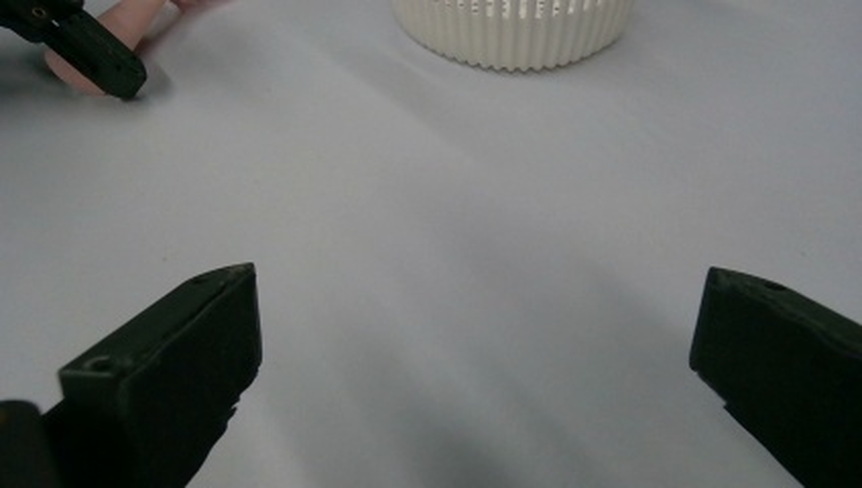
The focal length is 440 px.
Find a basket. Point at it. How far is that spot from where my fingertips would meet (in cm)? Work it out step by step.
Where the fingertips would meet: pixel (465, 269), depth ≈ 11.2 cm
Basket: pixel (501, 35), depth ≈ 22.1 cm
Forward = object depth − fingertip depth = 22.1 − 11.2 = 10.9 cm
Right of the fingertips ≈ 2.7 cm
Down from the fingertips ≈ -11.1 cm
Straight-line distance = √(forward² + right² + down²) = √(10.9² + 2.7² + (-11.1)²) = 15.8 cm
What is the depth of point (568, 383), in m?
0.14
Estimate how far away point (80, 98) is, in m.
0.27
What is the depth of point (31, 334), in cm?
17.1
